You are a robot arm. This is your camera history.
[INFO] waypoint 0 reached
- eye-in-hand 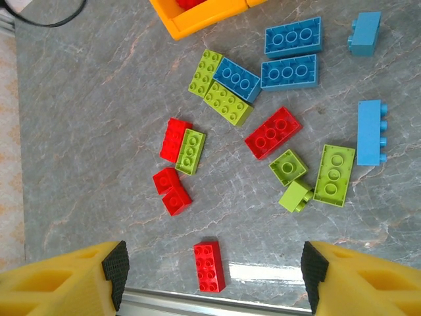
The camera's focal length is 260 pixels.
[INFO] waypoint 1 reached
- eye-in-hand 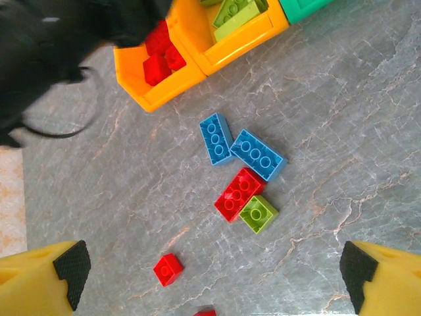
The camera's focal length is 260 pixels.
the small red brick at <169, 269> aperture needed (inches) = 1.6
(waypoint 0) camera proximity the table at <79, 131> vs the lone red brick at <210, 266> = lone red brick
